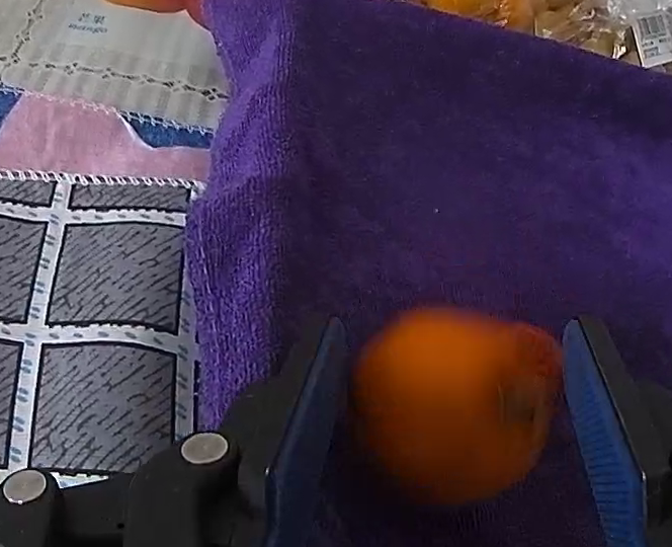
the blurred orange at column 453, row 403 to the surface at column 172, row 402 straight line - 6.8 centimetres.
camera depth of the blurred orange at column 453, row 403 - 11.8 centimetres.
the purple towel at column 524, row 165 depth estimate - 22.8 centimetres.
